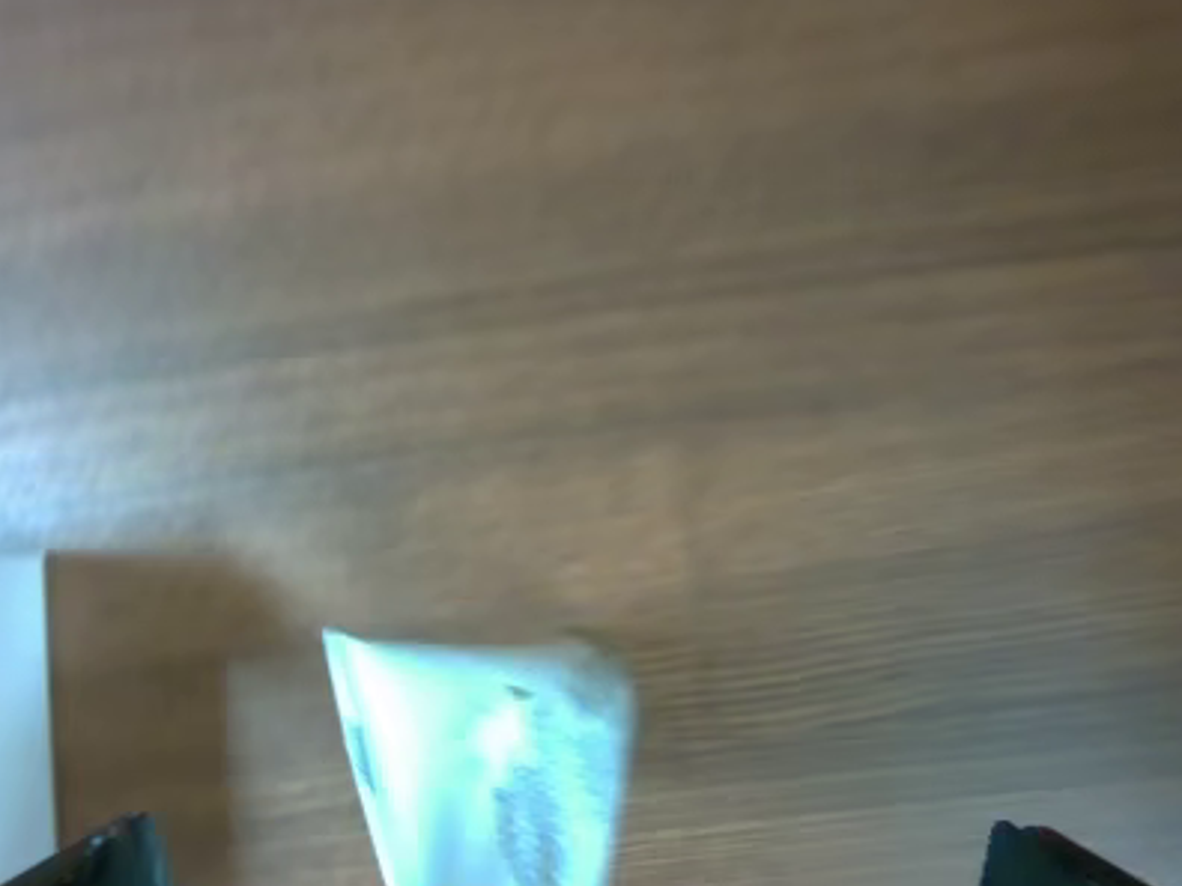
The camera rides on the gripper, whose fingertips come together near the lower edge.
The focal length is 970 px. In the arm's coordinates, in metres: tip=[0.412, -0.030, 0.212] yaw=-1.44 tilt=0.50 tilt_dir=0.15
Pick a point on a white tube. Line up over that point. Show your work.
White tube: pixel (485, 726)
Where the gripper would land: (609, 663)
Offset right in the image ≈ -0.042 m
Offset up in the image ≈ -0.021 m
Image right, in the arm's axes = (cos(yaw), sin(yaw)) = (cos(-1.44), sin(-1.44)) = (0.130, -0.991)
Image up, in the arm's axes = (-sin(yaw), cos(yaw)) = (0.991, 0.130)
Move = offset right * image right + offset up * image up = -0.042 * (0.130, -0.991) + (-0.021) * (0.991, 0.130) = (-0.026, 0.039) m
Goal = tip + move = (0.412, -0.030) + (-0.026, 0.039) = (0.386, 0.009) m
Length of the move = sqrt((-0.026)^2 + 0.039^2) = 0.047 m
Lined up to begin with (within 0.02 m)? 0.047 >= 0.02, so no
